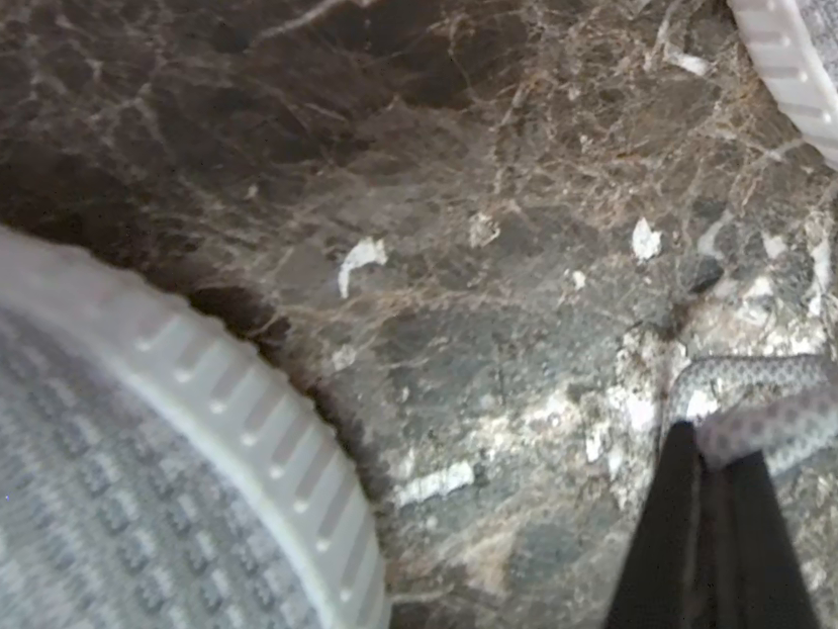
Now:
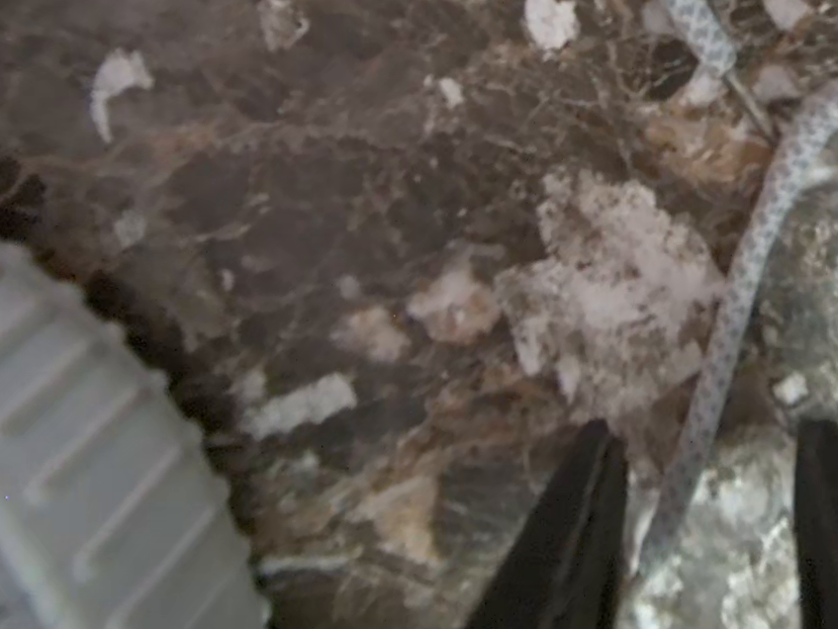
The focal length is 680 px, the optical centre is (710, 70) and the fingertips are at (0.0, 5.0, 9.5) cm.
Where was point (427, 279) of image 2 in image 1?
[539, 397]
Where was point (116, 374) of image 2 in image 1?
[337, 462]
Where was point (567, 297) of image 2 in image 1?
[623, 411]
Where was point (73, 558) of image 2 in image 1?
[338, 586]
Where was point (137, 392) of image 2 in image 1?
[346, 476]
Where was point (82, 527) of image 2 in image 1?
[338, 566]
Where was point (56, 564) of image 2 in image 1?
[331, 590]
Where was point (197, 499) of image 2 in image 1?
[373, 549]
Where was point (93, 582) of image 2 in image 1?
[349, 602]
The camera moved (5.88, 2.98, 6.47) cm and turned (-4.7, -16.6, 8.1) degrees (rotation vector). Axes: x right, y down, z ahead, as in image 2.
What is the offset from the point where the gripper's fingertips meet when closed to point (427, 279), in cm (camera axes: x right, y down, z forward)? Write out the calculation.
Same point in image 1: (539, 397)
Lens distortion: small
Corrected for the turn = (539, 397) rotated by (4.7, 16.6, -8.1) degrees = (782, 331)
Disparity in x = 782 − 427 = 355 px
Pixels from centre = 782 − 710 = 72 px
Depth = (focal length × move right − pixels from centre × move ahead) ÷ disparity = (680 × 5.88 − 72 × 6.47) ÷ 355 = (3998.4 − 465.84) ÷ 355 = 3532.56 ÷ 355 = 10.0 cm
Right of the camera ≈ -4.1 cm
Down from the camera ≈ 2.9 cm
Offset = (right, down, depth) − fingertips = (-4.1, 2.9, 10.0) − (0.0, 5.0, 9.5) = (-4.1, -2.1, 0.5) cm
Between the fingers? maybe
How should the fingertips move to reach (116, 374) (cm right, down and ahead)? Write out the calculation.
Same point in image 1: (337, 462)
Lens distortion: small
Corrected for the turn = (337, 462) rotated by (4.7, 16.6, -8.1) degrees = (618, 388)
Disparity in x = 618 − 116 = 502 px
Pixels from centre = 618 − 710 = -92 px
Depth = (focal length × move right − pixels from centre × move ahead) ÷ disparity = (680 × 5.88 − (-92) × 6.47) ÷ 502 = (3998.4 − (-595.24)) ÷ 502 = 4593.64 ÷ 502 = 9.2 cm
Right of the camera ≈ -8.0 cm
Down from the camera ≈ 3.9 cm
Offset = (right, down, depth) − fingertips = (-8.0, 3.9, 9.2) − (0.0, 5.0, 9.5) = (-8.0, -1.1, -0.3) cm
Between the fingers? no
